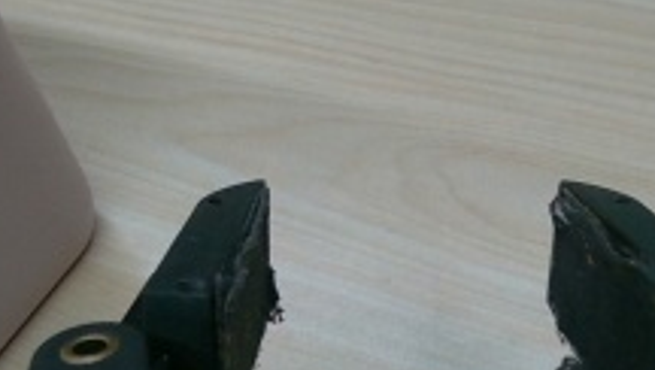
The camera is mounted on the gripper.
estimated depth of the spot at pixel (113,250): 195 mm
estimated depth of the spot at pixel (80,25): 269 mm
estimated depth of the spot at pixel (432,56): 240 mm
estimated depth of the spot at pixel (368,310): 175 mm
